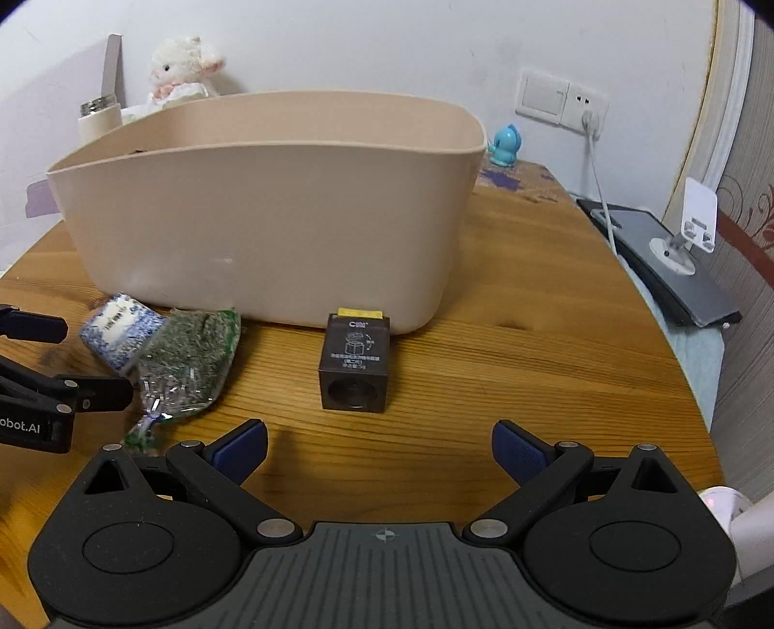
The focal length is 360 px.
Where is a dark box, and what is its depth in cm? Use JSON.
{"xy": [354, 363], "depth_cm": 16.6}
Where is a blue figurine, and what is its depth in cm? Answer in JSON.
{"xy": [506, 145], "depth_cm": 49.4}
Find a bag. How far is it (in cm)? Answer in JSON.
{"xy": [191, 361], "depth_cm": 16.6}
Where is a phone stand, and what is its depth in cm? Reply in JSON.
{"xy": [677, 252], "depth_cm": 45.4}
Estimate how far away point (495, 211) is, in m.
0.38
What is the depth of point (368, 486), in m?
0.16
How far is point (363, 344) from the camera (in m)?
0.17
